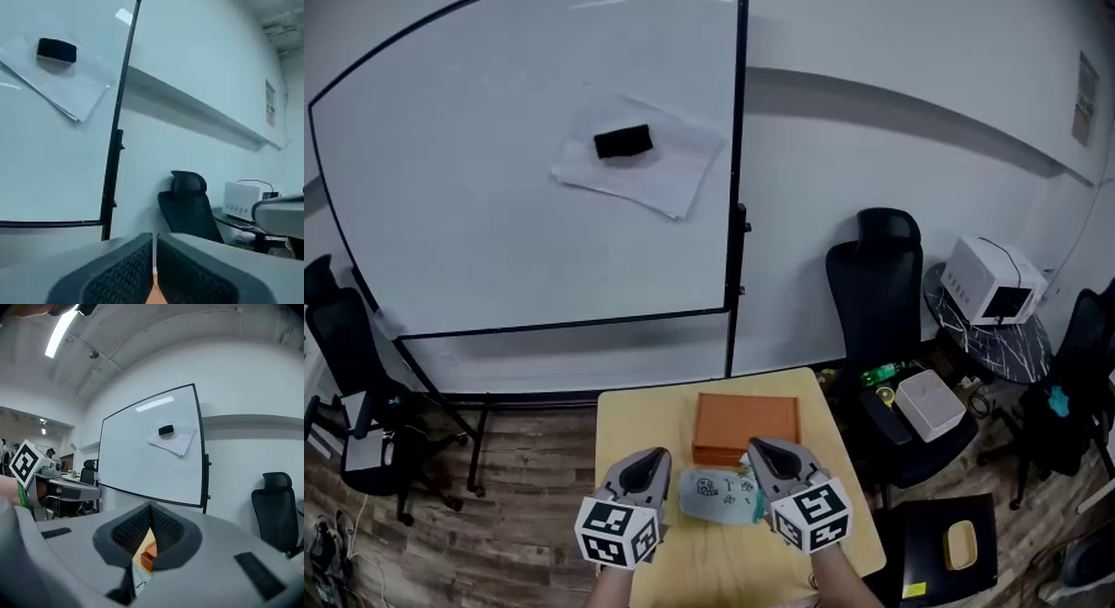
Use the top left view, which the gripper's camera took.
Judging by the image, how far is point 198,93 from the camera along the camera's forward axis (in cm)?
110.6

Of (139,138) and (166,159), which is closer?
(139,138)

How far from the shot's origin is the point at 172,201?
1023mm

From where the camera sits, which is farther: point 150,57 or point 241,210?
point 241,210

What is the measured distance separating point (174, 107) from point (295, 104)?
241.4 centimetres

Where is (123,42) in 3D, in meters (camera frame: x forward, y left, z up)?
(0.596, 0.100, 0.390)

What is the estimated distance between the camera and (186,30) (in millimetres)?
1033

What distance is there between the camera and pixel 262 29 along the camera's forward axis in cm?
206.4

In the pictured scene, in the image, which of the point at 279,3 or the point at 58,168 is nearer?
the point at 58,168

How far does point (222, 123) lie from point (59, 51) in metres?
1.41

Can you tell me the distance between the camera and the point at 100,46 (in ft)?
1.78

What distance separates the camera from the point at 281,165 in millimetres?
2557

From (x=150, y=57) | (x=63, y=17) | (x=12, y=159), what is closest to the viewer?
(x=12, y=159)

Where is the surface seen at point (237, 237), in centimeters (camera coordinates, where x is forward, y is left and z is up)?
(175.6, -87.8, -88.8)

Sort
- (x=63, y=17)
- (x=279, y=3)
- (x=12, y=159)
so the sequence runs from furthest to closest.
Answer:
(x=279, y=3)
(x=63, y=17)
(x=12, y=159)

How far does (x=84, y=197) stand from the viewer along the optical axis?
54.9cm

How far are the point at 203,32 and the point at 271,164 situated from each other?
2.18 m

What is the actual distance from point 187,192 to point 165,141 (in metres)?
0.34

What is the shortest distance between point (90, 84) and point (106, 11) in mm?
284

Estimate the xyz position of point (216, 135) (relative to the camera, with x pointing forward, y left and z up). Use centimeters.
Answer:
(150.5, -53.5, 13.2)

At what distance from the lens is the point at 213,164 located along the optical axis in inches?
58.35

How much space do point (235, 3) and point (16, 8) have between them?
2.08 metres

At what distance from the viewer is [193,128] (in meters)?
1.32
